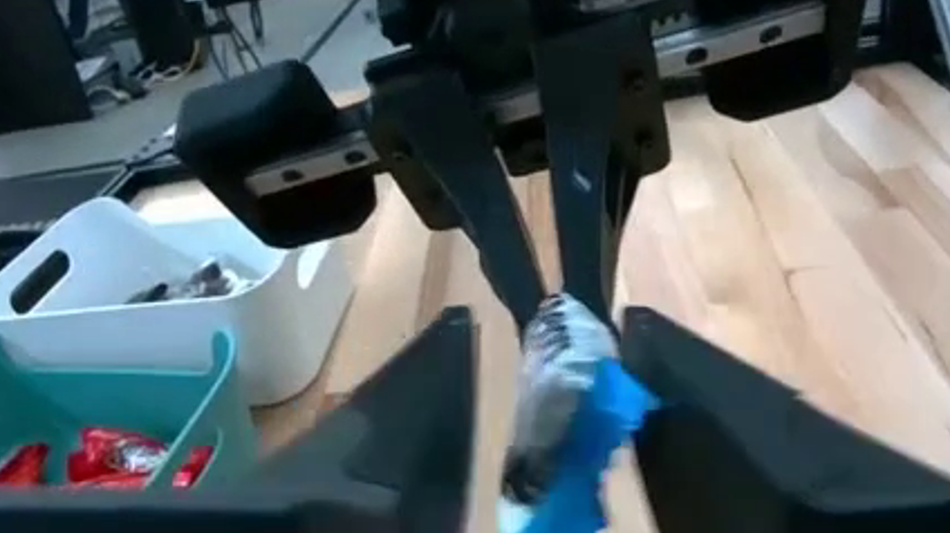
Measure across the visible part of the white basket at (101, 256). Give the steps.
Physical span ≈ 20.8 cm
Edge pixels: (4, 268), (335, 327)
Span in pixels = √((335 − 4)² + (327 − 268)²) = 336 px
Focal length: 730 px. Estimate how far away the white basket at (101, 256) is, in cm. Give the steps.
Distance = focal length × physical span ÷ span in pixels = 730 × 20.8 ÷ 336 = 45.2 cm
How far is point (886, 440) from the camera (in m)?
0.308
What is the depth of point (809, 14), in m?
0.186
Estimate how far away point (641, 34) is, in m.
0.173
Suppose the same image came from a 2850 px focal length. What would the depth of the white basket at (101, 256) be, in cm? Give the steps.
Distance = focal length × physical span ÷ span in pixels = 2850 × 20.8 ÷ 336 = 176.4 cm
